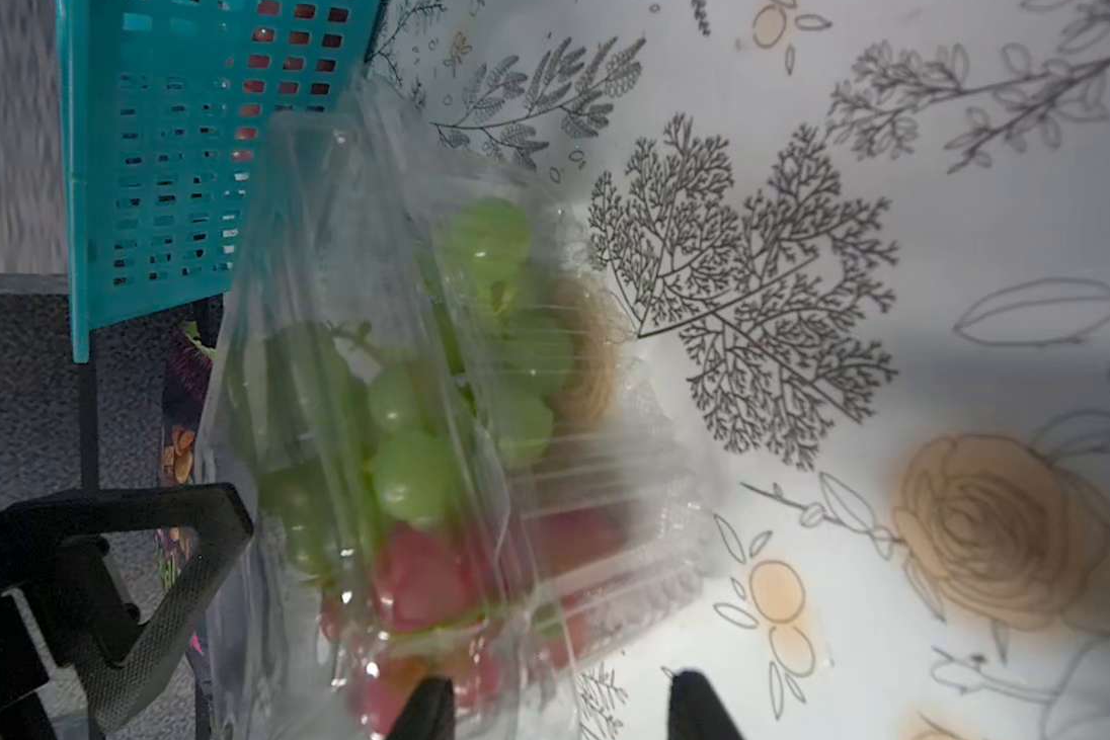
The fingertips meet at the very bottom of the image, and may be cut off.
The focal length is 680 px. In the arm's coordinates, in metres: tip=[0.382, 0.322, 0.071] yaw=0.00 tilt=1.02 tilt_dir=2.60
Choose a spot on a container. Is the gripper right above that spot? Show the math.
Container: pixel (457, 474)
Going straight down, the gripper lands at: (805, 613)
Error right in the picture ~ -0.055 m
Error up in the picture ~ 0.020 m
Picture right, in the arm's axes = (cos(yaw), sin(yaw)) = (cos(0.00), sin(0.00)) = (1.000, 0.000)
Picture up, in the arm's axes = (-sin(yaw), cos(yaw)) = (0.000, 1.000)
Move = error right * picture right + error up * picture up = -0.055 * (1.000, 0.000) + 0.020 * (0.000, 1.000) = (-0.055, 0.020) m
Target = tip + move = (0.382, 0.322) + (-0.055, 0.020) = (0.327, 0.342) m
Distance to move = sqrt((-0.055)**2 + 0.020**2) = 0.059 m
Lined up (within 0.02 m)? 0.059 >= 0.02, so no
